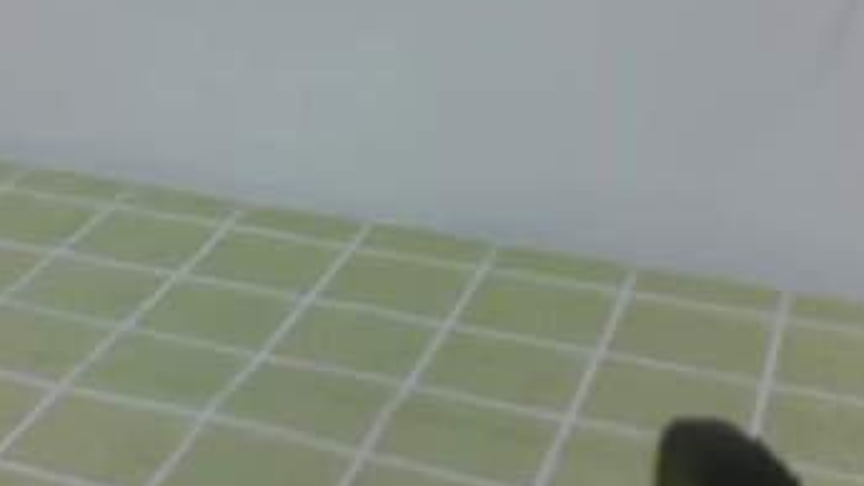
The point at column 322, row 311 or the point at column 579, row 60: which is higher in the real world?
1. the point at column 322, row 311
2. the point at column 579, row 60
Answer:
2.
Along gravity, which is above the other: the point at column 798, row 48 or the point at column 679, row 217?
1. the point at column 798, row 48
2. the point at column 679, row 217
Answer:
1.
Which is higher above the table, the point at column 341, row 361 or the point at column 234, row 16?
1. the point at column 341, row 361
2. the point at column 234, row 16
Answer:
2.
